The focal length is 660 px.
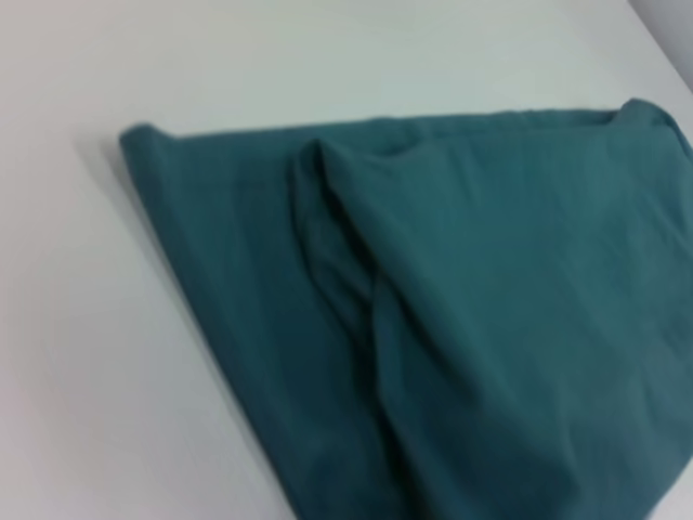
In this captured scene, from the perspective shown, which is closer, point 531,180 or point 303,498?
point 303,498

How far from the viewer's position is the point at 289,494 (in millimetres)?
218

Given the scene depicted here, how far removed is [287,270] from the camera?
0.258 meters

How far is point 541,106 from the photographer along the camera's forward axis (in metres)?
0.519

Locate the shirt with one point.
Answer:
[455, 314]

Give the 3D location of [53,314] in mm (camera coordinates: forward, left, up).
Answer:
(197, 85, -15)

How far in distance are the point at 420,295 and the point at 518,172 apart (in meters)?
0.154

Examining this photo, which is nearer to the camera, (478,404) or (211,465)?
(211,465)

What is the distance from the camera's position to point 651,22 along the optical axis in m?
0.918

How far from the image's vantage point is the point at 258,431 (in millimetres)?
221

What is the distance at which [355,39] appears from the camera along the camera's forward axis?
38.8 cm

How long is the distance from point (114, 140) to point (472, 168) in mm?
188

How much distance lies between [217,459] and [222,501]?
0.012 metres

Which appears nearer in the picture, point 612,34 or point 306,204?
point 306,204

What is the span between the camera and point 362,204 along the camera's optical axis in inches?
10.48

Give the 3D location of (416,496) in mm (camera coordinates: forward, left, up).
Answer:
(242, -28, -85)

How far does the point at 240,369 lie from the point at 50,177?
8.9cm

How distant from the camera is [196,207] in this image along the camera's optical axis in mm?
245
